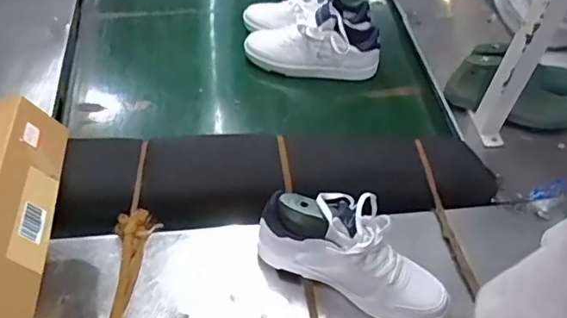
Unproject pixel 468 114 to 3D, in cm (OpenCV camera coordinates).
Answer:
(36.6, -8.9, 103.9)

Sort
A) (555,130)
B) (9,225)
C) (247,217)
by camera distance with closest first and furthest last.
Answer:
(9,225)
(247,217)
(555,130)

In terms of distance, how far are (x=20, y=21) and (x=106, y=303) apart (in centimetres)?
73.5

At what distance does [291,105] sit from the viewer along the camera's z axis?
48.72 inches

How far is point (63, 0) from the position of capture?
49.10 inches

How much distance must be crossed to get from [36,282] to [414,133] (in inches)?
34.41

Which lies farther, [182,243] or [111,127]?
[111,127]

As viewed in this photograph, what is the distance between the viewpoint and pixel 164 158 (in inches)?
34.48

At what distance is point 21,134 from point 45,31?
507 mm

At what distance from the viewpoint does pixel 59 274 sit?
29.95 inches

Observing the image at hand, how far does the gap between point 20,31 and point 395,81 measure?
32.13 inches

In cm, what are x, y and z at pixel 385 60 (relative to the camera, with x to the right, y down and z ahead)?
(22.6, -21.7, 116.7)

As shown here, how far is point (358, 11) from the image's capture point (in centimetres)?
121.3

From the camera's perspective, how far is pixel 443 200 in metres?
0.890

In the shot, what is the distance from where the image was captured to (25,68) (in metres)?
1.101

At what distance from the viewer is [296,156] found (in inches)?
35.69

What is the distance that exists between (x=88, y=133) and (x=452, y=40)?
821 millimetres

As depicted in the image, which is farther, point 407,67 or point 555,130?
point 407,67

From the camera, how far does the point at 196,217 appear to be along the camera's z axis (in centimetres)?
86.2

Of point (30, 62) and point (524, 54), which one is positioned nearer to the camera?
point (524, 54)

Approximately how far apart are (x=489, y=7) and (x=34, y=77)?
1.187m

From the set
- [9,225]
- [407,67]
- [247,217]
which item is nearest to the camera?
[9,225]

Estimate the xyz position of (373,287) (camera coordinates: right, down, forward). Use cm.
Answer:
(12.2, 17.5, 71.0)
